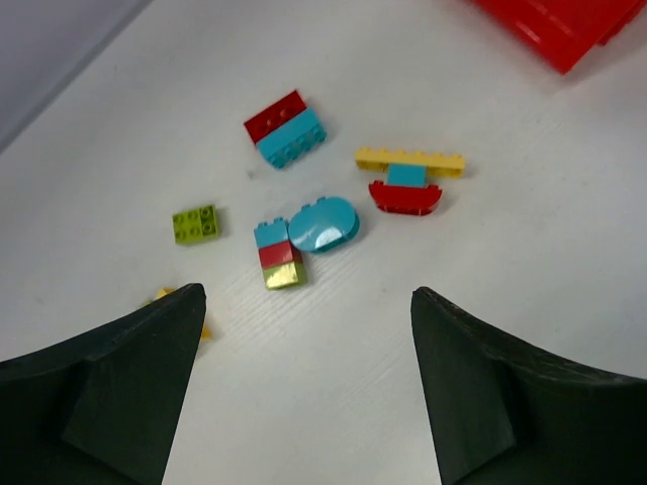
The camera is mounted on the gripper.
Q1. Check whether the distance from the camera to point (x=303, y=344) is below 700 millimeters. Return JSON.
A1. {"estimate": true}

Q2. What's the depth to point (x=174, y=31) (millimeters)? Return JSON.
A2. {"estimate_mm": 452}

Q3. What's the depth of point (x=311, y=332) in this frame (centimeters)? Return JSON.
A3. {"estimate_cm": 37.5}

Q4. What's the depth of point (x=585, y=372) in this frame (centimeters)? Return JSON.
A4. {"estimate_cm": 7.2}

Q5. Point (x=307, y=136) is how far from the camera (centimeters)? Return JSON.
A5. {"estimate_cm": 37.5}

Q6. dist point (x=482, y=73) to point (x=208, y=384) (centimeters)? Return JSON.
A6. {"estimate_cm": 40.0}

